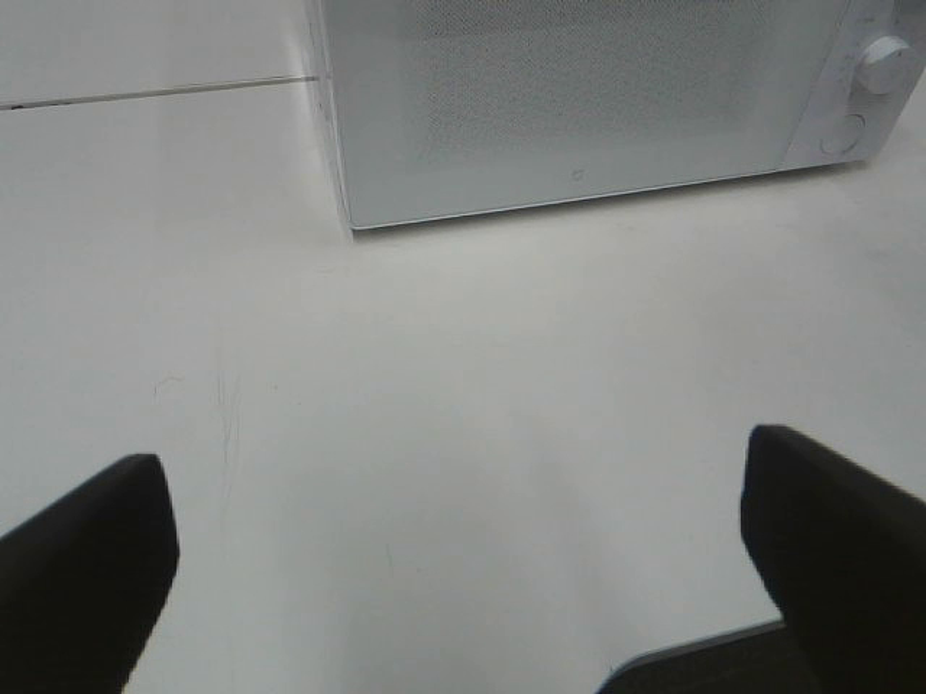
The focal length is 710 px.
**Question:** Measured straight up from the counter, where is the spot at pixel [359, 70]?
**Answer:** 14.5 cm

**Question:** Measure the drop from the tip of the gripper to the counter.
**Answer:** 25.0 cm

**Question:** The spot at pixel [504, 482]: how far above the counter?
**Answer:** 0.0 cm

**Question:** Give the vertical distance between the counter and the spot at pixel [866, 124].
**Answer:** 4.7 cm

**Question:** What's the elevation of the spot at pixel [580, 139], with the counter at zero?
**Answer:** 7.1 cm

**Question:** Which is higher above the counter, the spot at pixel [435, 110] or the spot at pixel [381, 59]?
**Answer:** the spot at pixel [381, 59]

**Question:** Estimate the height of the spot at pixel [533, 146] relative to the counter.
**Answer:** 7.0 cm

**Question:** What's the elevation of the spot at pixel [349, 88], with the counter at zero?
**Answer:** 13.4 cm

